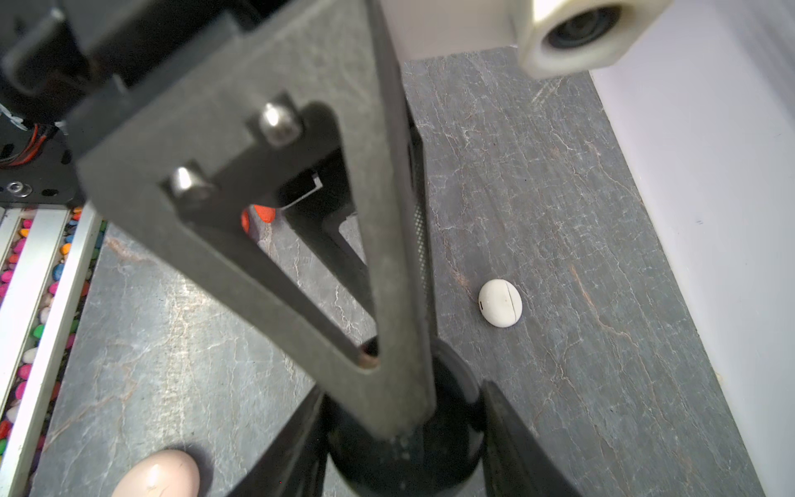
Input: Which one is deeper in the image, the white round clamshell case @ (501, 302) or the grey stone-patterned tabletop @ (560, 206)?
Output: The more distant is the grey stone-patterned tabletop.
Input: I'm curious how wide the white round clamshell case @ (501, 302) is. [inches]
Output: Somewhere near 2.0 inches.
